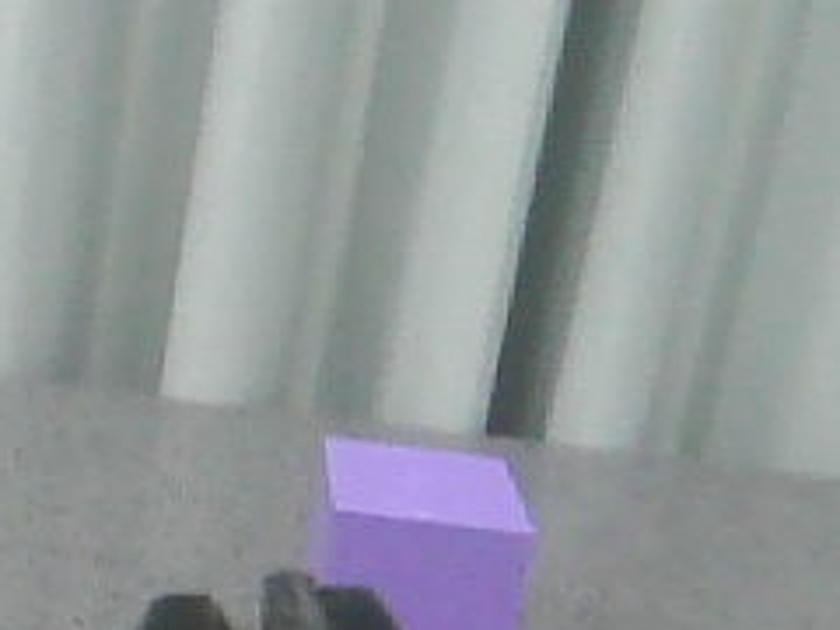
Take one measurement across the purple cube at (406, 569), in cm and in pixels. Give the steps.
Physical span ≈ 6.3 cm
Edges: (312, 555), (523, 587)
Span in pixels = √((523 − 312)² + (587 − 555)²) = 213 px
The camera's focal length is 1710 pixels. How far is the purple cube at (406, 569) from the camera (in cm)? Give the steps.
Depth = focal length × physical span ÷ span in pixels = 1710 × 6.3 ÷ 213 = 50.6 cm
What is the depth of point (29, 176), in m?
0.727
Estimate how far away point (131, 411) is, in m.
0.728
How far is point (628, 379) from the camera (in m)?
0.763
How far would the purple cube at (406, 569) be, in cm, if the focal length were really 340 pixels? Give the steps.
Depth = focal length × physical span ÷ span in pixels = 340 × 6.3 ÷ 213 = 10.1 cm
